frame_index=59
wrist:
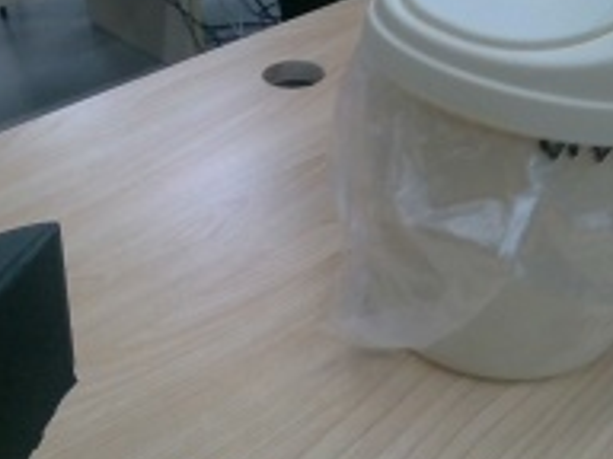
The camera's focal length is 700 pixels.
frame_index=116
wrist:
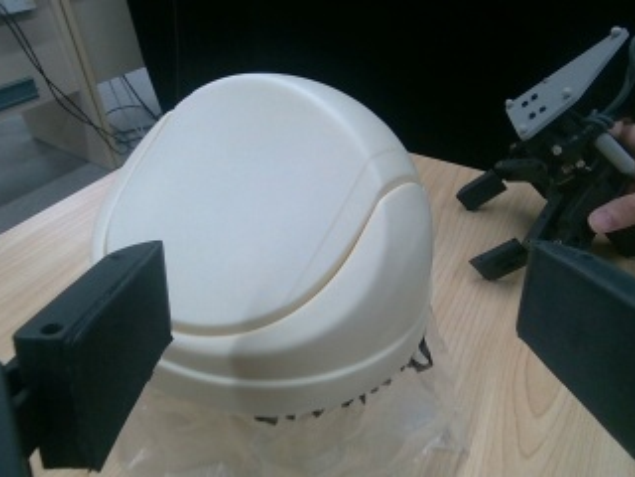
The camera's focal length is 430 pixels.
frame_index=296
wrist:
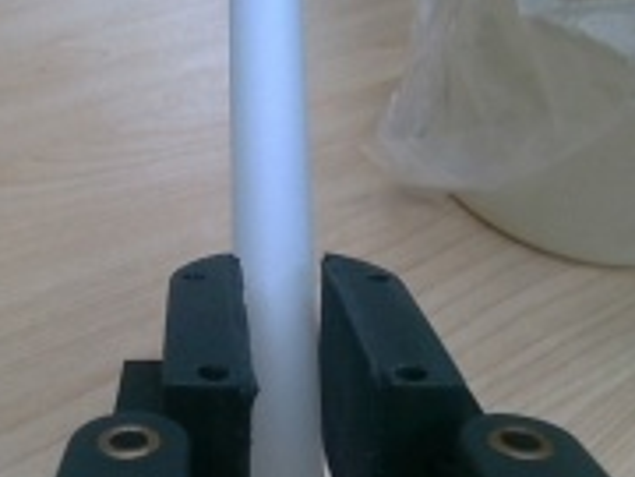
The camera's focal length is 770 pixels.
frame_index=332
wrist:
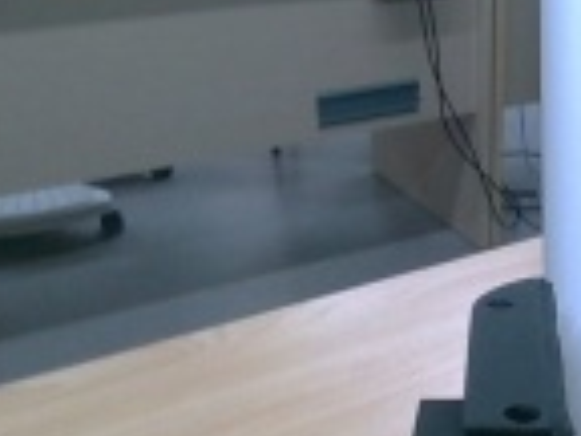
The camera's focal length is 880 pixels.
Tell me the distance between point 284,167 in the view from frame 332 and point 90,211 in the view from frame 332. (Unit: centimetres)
55.5 centimeters
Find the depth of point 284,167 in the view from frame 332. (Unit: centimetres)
242.0 centimeters
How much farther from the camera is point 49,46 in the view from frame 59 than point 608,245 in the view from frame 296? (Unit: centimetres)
171.1 centimeters
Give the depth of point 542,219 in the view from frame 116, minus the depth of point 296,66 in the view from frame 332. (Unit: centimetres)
-128.8 centimeters
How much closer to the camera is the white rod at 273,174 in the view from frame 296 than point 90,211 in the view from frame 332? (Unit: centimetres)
195.8 centimeters
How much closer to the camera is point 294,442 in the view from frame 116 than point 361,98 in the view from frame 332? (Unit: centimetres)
153.5 centimeters
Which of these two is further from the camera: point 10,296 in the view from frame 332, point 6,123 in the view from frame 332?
Point 10,296 in the view from frame 332
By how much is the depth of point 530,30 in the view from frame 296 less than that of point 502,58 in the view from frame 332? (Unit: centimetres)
150.3 centimeters
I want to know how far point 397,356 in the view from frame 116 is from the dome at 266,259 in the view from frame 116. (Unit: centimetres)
5.7 centimeters
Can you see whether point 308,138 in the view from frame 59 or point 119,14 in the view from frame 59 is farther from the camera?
Point 119,14 in the view from frame 59
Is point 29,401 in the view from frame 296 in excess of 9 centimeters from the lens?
Yes
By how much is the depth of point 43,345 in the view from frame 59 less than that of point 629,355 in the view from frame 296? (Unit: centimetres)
18.3 centimeters
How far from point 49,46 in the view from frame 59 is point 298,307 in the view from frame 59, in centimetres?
189.9 centimeters
